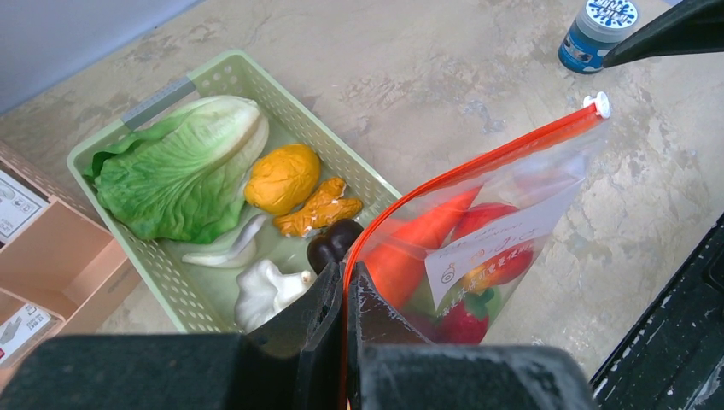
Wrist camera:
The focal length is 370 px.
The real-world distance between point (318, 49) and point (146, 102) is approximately 24 cm.
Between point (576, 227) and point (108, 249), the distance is 51 cm.
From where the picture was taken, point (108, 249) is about 40 cm away.
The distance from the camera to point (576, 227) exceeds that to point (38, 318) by 7 cm.
